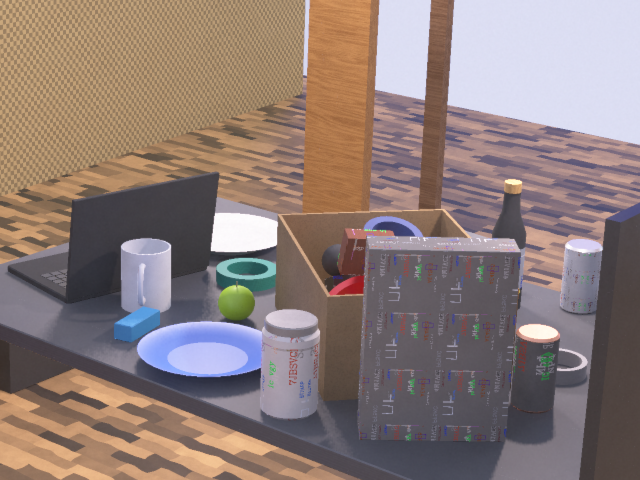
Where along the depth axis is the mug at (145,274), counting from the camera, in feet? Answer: 8.6 ft
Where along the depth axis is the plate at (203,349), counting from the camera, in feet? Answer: 8.2 ft
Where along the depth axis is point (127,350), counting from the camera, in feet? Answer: 8.2 ft
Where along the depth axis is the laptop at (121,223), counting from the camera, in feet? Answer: 8.8 ft
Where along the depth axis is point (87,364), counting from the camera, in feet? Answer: 8.1 ft
